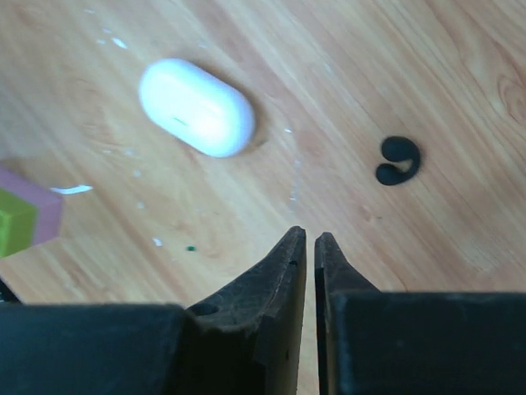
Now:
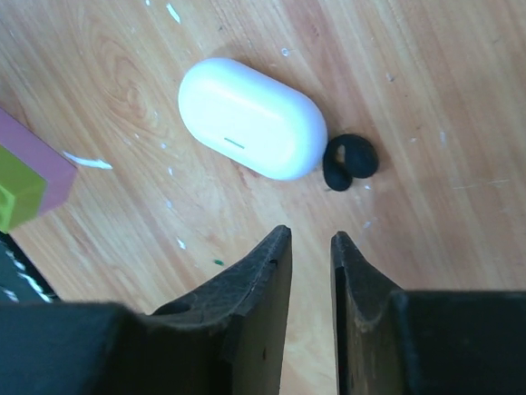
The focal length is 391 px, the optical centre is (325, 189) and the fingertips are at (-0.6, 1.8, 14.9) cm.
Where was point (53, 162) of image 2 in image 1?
[43, 195]
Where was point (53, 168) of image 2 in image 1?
[42, 198]
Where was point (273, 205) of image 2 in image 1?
[222, 173]
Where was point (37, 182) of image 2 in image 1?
[29, 207]
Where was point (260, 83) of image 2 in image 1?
[194, 73]
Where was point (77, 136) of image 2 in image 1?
[61, 169]
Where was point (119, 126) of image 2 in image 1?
[92, 148]
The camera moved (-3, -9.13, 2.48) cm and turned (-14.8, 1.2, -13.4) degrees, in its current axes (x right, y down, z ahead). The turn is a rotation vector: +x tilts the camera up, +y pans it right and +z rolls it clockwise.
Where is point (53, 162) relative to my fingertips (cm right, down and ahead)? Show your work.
Same point in image 1: (43, 195)
Lens distortion: small
Corrected for the turn = (43, 195) rotated by (14.8, -1.2, 13.4) degrees = (34, 20)
Shift in y = 20 - 162 = -142 px
Pixels from centre = 20 - 189 = -169 px
Depth = (focal length * move down - pixels from centre * move ahead) / shift = (391 * (-9.13) - (-169) * 2.48) / (-142) = (-3569.83 - (-419.12)) / (-142) = -3150.71 / (-142) = 22.2 cm
Right of the camera ~ -15.6 cm
Down from the camera ~ -1.6 cm
From the fingertips = (right, down, depth) - fingertips = (-15.6, -1.6, 22.2) - (-0.6, 1.8, 14.9) = (-15.0, -3.4, 7.3) cm
Is that point where the fingertips would close? no
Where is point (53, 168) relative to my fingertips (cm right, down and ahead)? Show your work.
Same point in image 1: (42, 198)
Lens distortion: small
Corrected for the turn = (42, 198) rotated by (14.8, -1.2, 13.4) degrees = (33, 23)
Shift in y = 23 - 168 = -145 px
Pixels from centre = 23 - 189 = -166 px
Depth = (focal length * move down - pixels from centre * move ahead) / shift = (391 * (-9.13) - (-166) * 2.48) / (-145) = (-3569.83 - (-411.68)) / (-145) = -3158.15 / (-145) = 21.8 cm
Right of the camera ~ -15.4 cm
Down from the camera ~ -1.2 cm
From the fingertips = (right, down, depth) - fingertips = (-15.4, -1.2, 21.8) - (-0.6, 1.8, 14.9) = (-14.8, -3.0, 6.9) cm
Is that point where the fingertips would close? no
